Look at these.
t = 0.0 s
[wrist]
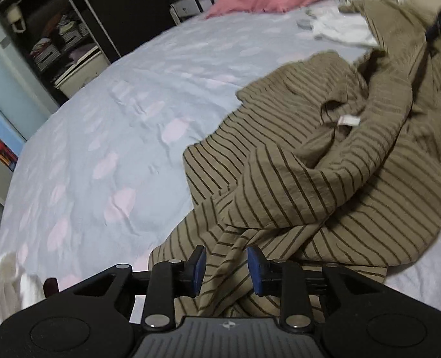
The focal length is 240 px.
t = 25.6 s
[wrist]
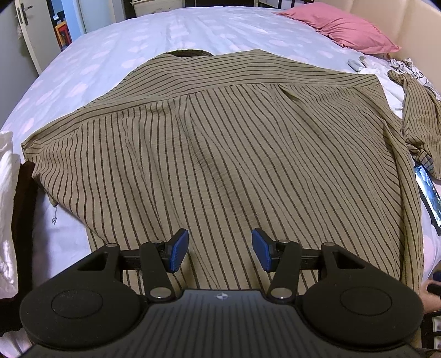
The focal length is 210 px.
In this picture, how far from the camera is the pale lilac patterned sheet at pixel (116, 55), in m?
0.550
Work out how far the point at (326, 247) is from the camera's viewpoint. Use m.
0.095
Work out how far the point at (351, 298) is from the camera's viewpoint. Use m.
0.052
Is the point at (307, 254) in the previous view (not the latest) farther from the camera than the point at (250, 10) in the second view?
Nope.
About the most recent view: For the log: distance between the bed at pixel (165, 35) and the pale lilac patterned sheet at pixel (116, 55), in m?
0.219
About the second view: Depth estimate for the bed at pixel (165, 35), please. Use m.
0.637
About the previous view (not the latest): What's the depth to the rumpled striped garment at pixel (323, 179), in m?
0.191
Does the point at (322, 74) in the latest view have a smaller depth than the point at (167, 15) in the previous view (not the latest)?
Yep.
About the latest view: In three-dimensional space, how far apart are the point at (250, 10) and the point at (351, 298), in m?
1.558
